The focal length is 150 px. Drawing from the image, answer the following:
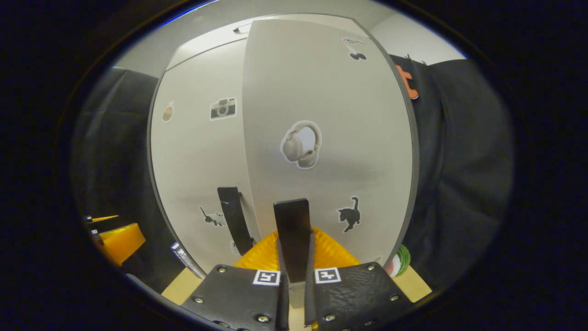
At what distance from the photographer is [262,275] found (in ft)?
0.20

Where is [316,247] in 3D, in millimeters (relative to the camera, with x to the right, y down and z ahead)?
(17, 70, 102)

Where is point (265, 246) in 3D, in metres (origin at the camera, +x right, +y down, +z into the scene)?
(-0.024, 0.072, 0.105)

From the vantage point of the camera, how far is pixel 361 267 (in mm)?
61

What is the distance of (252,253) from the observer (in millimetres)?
93

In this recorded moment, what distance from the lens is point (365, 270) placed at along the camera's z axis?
57 millimetres

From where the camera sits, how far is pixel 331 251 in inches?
3.68

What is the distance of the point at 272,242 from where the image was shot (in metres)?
0.11

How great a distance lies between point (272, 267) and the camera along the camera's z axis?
7.5 centimetres

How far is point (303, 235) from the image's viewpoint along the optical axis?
0.392ft

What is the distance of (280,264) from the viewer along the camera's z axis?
0.259 ft
